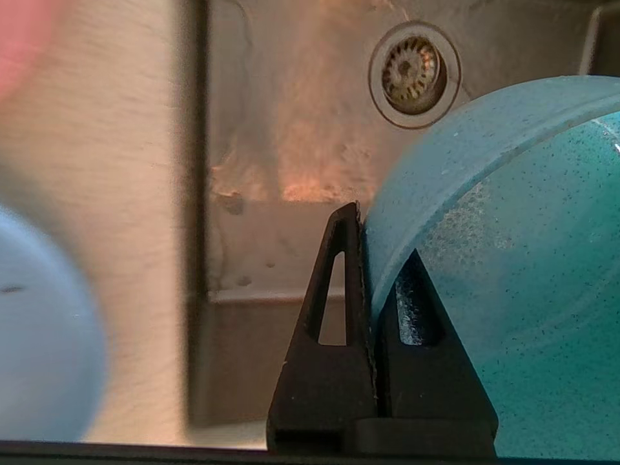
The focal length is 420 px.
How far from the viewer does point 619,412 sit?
130 mm

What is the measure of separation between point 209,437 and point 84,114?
22.5 cm

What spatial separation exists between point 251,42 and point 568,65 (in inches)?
16.24

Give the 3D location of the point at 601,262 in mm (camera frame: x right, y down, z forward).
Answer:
(108, 11, 151)

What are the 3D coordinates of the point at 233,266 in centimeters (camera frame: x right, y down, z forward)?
(-8.7, 3.9, 48.0)

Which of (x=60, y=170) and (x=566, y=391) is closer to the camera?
(x=566, y=391)

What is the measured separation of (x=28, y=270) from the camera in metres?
0.211

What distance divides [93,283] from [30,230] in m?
0.049

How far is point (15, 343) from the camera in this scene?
22.5cm

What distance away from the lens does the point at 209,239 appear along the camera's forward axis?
46.1cm

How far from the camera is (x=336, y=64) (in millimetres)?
463

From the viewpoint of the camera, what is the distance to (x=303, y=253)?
50.4 centimetres

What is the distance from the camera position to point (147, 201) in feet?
0.764

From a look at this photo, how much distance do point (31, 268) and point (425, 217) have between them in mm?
205

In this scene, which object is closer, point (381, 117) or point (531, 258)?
point (531, 258)

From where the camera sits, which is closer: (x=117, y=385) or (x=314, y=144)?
(x=117, y=385)

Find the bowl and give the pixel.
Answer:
(552, 258)

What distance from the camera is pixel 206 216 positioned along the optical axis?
1.502ft
